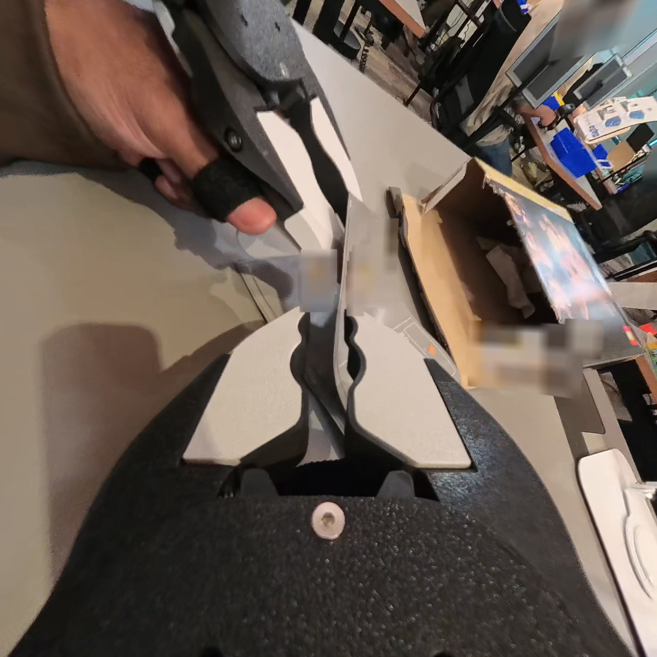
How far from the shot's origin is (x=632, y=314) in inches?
153.80

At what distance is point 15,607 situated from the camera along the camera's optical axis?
0.338ft

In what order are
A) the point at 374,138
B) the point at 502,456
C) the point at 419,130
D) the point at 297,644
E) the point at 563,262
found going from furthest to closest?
the point at 419,130 > the point at 374,138 > the point at 563,262 > the point at 502,456 > the point at 297,644

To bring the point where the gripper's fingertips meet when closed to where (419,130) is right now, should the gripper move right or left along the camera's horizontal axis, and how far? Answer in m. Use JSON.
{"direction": "right", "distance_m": 0.158}

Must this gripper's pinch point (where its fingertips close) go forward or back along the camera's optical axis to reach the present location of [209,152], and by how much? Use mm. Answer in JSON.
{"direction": "back", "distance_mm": 19}

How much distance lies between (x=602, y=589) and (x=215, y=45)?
0.513 m

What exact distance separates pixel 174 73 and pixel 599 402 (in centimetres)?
63.3

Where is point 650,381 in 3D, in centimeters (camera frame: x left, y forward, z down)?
(-131.8, 112.8, 21.6)

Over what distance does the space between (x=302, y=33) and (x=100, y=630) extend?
0.581 m

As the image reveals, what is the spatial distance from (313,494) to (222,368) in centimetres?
12.5

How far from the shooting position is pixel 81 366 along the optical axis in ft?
0.455

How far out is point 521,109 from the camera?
158.3cm

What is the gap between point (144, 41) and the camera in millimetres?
116

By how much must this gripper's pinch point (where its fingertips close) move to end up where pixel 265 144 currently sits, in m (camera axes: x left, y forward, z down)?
(0.026, -0.029, -0.069)

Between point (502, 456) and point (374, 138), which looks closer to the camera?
point (502, 456)

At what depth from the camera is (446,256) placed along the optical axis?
0.363 m

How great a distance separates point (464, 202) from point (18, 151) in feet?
1.467

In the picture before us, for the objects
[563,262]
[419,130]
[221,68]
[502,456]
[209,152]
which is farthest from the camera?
[419,130]

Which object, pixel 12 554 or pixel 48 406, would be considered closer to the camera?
pixel 12 554

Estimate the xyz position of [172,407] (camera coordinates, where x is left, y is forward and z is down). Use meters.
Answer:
(0.042, 0.075, 0.022)

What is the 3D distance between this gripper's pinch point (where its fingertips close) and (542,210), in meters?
0.423

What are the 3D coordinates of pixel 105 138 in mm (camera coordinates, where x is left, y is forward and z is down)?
(113, 139, -96)

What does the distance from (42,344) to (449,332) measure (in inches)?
12.60

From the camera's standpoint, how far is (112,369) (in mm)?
145

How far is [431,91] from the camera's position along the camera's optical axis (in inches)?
124.57

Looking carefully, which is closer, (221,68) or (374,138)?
(221,68)

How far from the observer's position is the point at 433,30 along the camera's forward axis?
324.6cm
